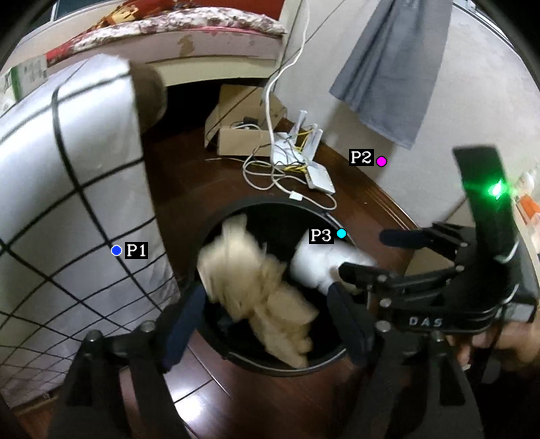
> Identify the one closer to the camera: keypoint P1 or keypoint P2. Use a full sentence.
Of keypoint P2 and keypoint P1, the one nearer the lens is keypoint P1.
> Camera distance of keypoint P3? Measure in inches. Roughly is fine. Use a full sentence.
Along the camera's viewing axis, keypoint P3 is 12 inches out.
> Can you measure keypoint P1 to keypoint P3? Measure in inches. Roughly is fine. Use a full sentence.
A straight line from keypoint P1 to keypoint P3 would be 11 inches long.
